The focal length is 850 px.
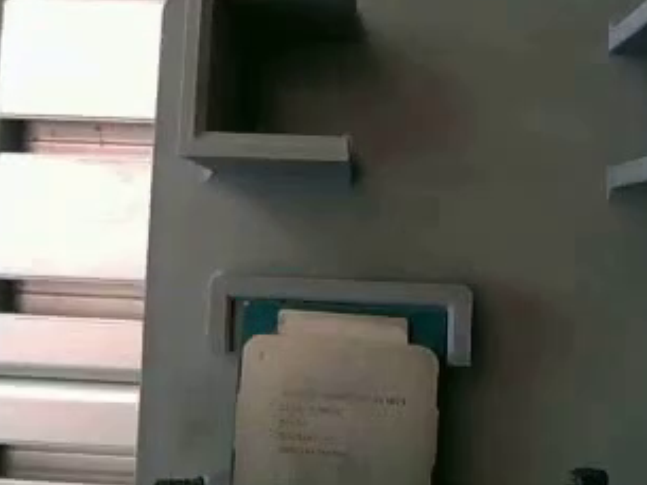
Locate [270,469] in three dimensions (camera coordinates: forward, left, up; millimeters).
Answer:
(214, 13, -56)

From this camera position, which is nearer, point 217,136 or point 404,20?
point 217,136

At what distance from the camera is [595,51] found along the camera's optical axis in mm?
225

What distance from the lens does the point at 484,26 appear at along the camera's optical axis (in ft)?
0.743

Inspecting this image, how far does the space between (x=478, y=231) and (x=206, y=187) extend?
75mm

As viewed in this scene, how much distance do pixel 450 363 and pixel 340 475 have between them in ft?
0.129

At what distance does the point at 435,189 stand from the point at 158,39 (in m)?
0.089

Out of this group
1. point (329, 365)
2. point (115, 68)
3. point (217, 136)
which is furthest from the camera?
point (115, 68)

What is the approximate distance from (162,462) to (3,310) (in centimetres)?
6.3

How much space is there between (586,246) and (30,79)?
0.162m

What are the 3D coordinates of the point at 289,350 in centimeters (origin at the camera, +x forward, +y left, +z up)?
(21.4, 0.8, -2.7)

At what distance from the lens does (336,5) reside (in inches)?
7.84

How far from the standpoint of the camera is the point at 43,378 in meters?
0.243

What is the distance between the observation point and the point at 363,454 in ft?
0.699

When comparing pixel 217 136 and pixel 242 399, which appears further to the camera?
pixel 242 399

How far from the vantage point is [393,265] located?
228 mm

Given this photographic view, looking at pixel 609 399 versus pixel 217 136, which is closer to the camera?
pixel 217 136

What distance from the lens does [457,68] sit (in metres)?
0.227

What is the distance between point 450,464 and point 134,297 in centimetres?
9.8

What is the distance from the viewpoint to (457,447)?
0.229 metres

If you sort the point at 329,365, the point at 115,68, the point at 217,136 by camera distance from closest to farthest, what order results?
the point at 217,136 < the point at 329,365 < the point at 115,68

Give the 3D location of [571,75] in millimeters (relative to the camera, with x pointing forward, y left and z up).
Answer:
(226, -68, 46)

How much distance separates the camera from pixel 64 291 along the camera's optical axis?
0.242m
